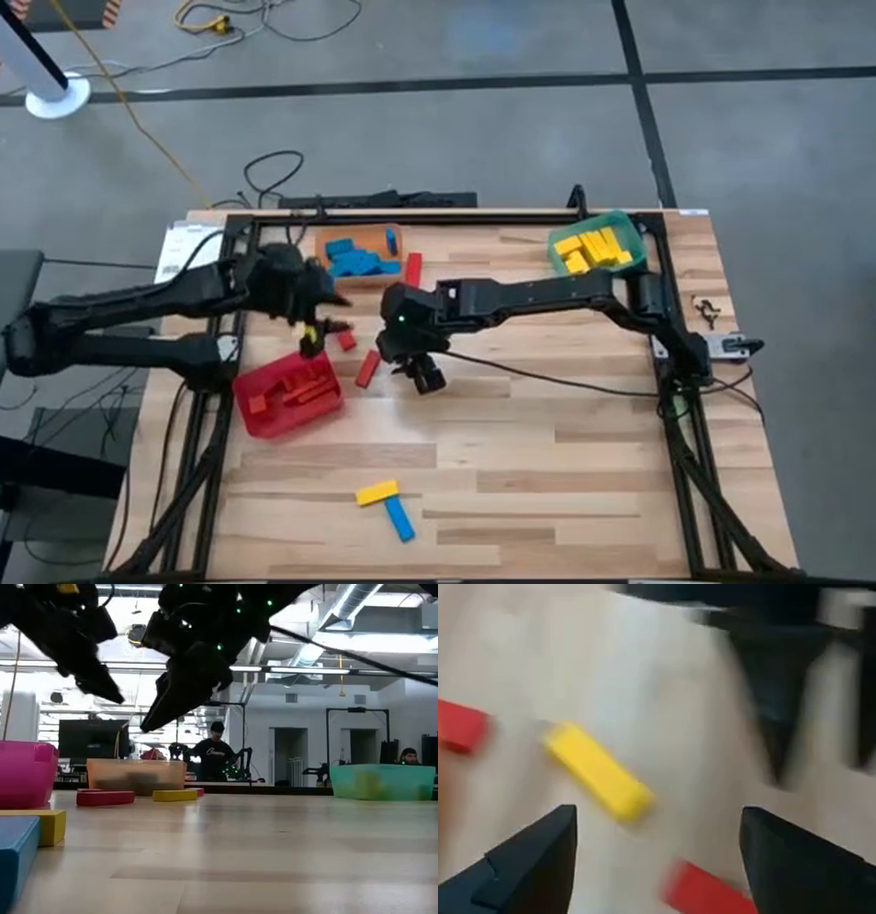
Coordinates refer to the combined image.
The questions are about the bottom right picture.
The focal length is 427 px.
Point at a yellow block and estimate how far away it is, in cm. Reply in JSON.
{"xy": [595, 772], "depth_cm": 26.8}
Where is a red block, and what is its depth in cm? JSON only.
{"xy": [723, 913], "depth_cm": 23.3}
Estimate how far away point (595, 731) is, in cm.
29.9
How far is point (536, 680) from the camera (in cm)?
31.7
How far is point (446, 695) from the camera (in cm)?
30.5
